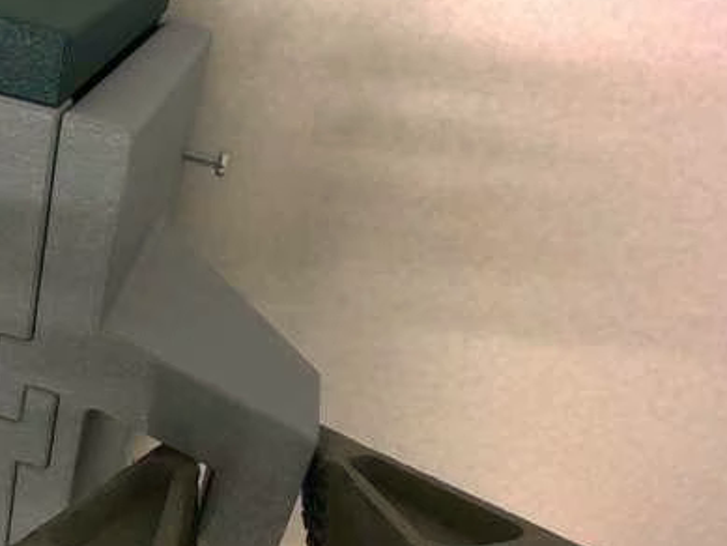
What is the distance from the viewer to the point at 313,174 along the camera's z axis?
0.643 ft

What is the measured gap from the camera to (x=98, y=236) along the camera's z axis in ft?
0.374

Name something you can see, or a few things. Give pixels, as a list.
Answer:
- grey handle (221,373)

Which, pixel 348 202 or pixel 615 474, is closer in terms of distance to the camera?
pixel 348 202

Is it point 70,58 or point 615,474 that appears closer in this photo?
point 70,58

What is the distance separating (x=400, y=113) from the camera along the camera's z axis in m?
0.190

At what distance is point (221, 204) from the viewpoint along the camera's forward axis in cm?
19.8

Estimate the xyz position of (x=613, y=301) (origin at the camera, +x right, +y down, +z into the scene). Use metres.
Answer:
(0.060, 0.008, 0.213)

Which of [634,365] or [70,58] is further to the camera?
[634,365]

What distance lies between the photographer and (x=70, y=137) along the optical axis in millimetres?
109

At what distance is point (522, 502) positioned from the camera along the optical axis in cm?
24.1

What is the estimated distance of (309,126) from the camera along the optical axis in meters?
0.191

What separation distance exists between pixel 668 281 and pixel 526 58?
66 mm

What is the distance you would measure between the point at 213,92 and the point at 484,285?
0.271 feet

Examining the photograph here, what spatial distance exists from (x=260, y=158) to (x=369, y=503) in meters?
0.112

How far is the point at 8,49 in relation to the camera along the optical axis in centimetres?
10.5

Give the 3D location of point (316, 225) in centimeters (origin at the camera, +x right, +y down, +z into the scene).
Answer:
(-1.2, -1.2, 20.2)

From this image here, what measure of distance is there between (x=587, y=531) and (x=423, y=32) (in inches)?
6.00
